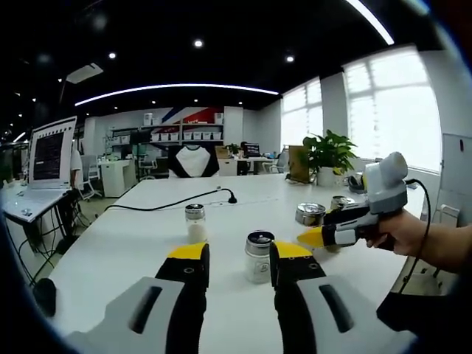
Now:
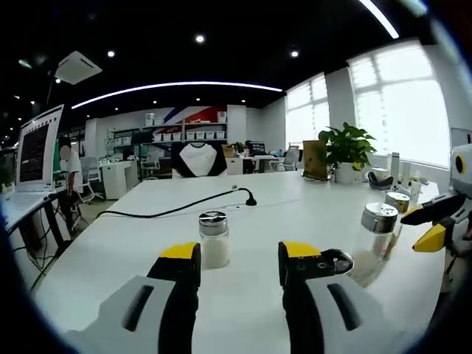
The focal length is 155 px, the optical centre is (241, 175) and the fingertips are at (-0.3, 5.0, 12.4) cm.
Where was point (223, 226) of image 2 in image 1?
[201, 213]
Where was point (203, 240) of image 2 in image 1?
[186, 227]
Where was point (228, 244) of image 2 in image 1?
[205, 228]
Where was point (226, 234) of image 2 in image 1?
[204, 221]
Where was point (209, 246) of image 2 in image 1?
[191, 232]
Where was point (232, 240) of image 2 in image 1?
[213, 230]
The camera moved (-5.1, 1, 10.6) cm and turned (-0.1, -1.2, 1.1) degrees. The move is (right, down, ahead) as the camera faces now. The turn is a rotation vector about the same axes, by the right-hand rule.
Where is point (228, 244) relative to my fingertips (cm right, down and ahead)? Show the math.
Match in image 1: (205, 228)
Lens distortion: small
With the camera's turn undone = (205, 228) rotated by (0.1, 1.2, -1.1) degrees = (209, 228)
Parallax in x = 209 − 228 = -19 px
Pixels from centre = 209 − 241 = -32 px
Depth = (focal length × move right − pixels from centre × move ahead) / parallax = (155 × (-5.1) − (-32) × 10.6) / (-19) = (-790.5 − (-339.2)) / (-19) = -451.3 / (-19) = 23.8 cm
Right of the camera ≈ -2.1 cm
Down from the camera ≈ 11.4 cm
From the fingertips = (right, down, depth) − fingertips = (-2.1, 11.4, 23.8) − (-0.3, 5.0, 12.4) = (-1.8, 6.4, 11.4) cm
Between the fingers? no
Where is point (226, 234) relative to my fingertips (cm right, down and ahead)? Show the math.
Match in image 1: (204, 221)
Lens distortion: too large to triangulate
Depth ≈ 22.3 cm
Right of the camera ≈ -2.2 cm
Down from the camera ≈ 9.1 cm
From the fingertips = (right, down, depth) − fingertips = (-2.2, 9.1, 22.3) − (-0.3, 5.0, 12.4) = (-1.9, 4.1, 9.9) cm
Between the fingers? no
